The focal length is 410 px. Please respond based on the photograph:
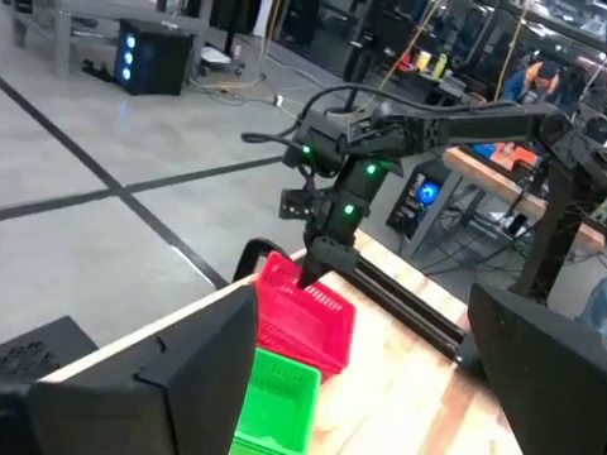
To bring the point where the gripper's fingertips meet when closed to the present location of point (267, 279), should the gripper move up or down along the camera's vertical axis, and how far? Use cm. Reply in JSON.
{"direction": "down", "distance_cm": 6.6}

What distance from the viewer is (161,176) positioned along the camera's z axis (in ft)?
8.32

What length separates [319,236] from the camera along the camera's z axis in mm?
550

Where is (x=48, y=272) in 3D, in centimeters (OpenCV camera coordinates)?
(-101.1, 17.9, 167.5)

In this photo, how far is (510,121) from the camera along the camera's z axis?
1.553 ft

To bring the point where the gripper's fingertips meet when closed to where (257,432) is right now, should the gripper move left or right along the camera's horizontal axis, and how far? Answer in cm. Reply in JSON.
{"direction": "left", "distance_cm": 6.9}

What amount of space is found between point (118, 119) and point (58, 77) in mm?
676

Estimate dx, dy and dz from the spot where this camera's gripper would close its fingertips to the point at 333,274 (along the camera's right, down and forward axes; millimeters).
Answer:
(42, 72, 684)

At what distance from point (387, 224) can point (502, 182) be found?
115.4cm

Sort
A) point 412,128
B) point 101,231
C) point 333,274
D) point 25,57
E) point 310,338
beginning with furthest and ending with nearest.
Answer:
1. point 25,57
2. point 101,231
3. point 333,274
4. point 310,338
5. point 412,128

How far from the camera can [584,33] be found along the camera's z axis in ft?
12.08

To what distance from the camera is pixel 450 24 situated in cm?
408.9

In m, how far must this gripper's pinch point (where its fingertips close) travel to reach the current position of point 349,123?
0.43

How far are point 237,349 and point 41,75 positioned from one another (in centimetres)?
374.5

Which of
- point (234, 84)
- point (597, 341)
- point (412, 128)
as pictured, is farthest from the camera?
point (234, 84)

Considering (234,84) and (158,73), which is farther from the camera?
(234,84)

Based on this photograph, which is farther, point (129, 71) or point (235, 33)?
point (235, 33)

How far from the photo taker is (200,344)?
2.84 inches

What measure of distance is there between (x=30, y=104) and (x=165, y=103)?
0.99 metres

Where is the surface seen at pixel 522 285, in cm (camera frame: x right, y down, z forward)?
(34.6, 9.1, 62.2)

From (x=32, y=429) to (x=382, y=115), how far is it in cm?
49.5

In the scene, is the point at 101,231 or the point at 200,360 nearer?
the point at 200,360

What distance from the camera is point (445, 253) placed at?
256.1cm

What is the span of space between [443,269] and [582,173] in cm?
200.7

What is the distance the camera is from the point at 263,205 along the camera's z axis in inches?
104.09

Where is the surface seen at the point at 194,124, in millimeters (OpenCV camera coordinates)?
(-862, -818, 3308)

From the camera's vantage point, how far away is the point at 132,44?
317.1 cm
